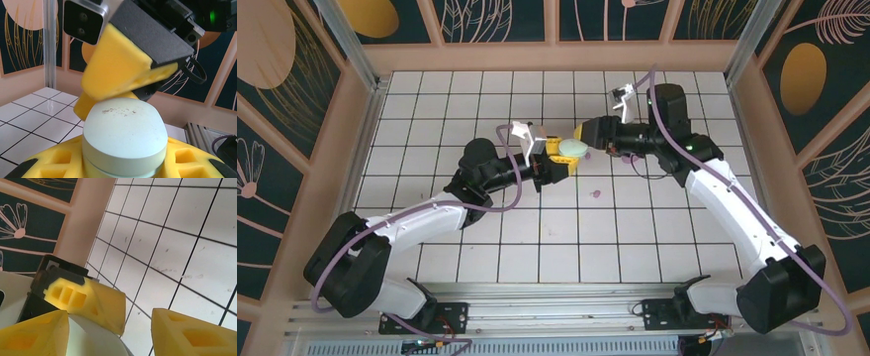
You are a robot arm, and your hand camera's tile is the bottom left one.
Straight-line range from the fingertips to the pale case at 90,348: 1.6 centimetres.
